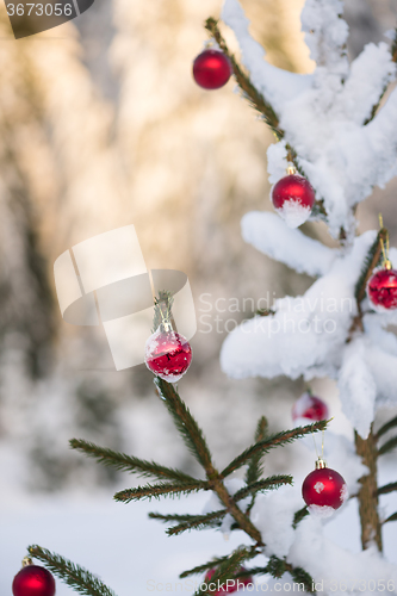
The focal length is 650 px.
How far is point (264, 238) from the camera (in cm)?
92.4
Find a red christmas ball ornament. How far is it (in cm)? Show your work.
Pixel: (323, 490)
Endpoints: (322, 459), (324, 516)
Span in pixels = sqrt((324 - 322)^2 + (516 - 459)^2) = 57 px
Actual span ≈ 6.0 cm
Distance = focal length * actual span / span in pixels = 650 * 6.0 / 57 = 68.4 cm
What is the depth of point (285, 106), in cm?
86.9
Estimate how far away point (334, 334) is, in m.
0.862
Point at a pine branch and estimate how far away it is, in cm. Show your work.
Pixel: (258, 100)
Endpoints: (208, 19), (324, 215)
Span in pixels = sqrt((324 - 208)^2 + (215 - 19)^2) = 228 px
Actual span ≈ 29.8 cm
Distance = focal length * actual span / span in pixels = 650 * 29.8 / 228 = 85.0 cm
